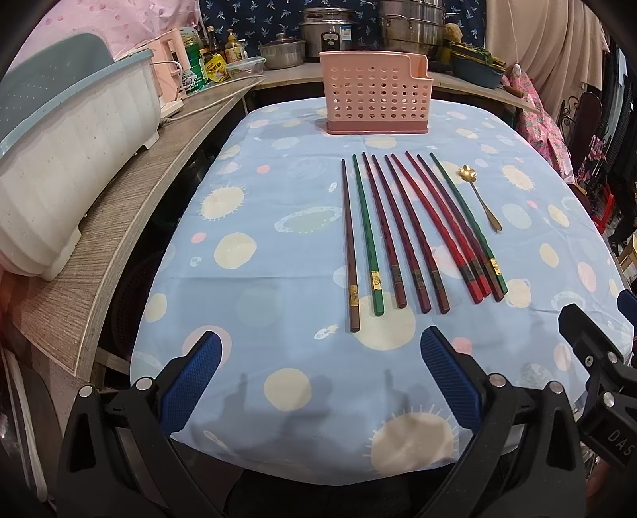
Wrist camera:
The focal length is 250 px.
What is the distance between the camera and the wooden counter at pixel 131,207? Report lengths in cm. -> roughly 22.0 cm
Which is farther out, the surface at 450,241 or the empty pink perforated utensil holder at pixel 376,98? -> the empty pink perforated utensil holder at pixel 376,98
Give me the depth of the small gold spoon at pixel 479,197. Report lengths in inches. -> roughly 10.4 in
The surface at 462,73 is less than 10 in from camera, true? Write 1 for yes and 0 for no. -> 0
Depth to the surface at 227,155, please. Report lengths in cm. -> roughly 38.0 cm
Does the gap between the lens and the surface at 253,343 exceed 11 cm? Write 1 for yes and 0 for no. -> 1
